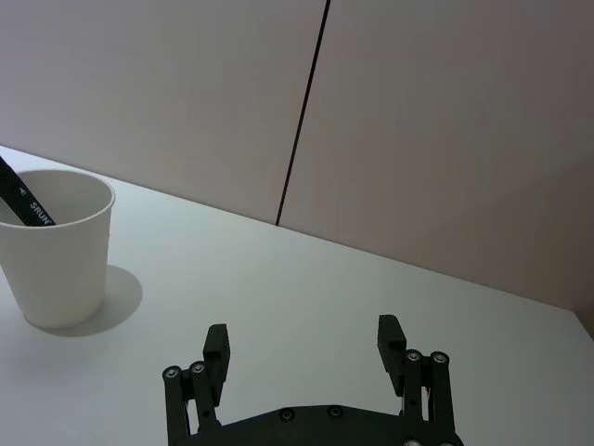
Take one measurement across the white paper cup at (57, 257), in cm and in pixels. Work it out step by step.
Physical size ~ 13.0 cm
Edge pixels: (57, 170), (57, 327)
Apparent size = 327 - 170 = 157 px
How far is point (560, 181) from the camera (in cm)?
40.1
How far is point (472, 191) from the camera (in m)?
0.431
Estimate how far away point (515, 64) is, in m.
0.356
